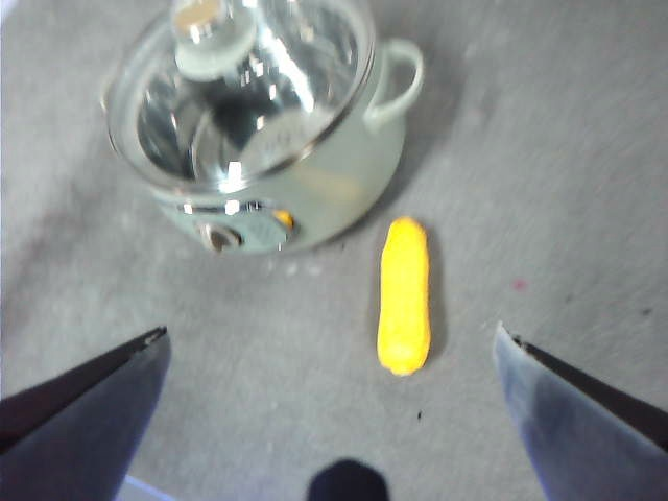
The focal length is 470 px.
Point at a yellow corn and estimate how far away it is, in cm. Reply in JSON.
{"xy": [404, 334], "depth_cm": 35.7}
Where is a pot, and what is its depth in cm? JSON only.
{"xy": [256, 112], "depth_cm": 50.2}
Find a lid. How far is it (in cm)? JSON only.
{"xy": [231, 88], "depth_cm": 48.3}
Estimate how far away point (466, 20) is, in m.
0.514
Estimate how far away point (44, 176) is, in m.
0.612
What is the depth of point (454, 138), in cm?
45.8
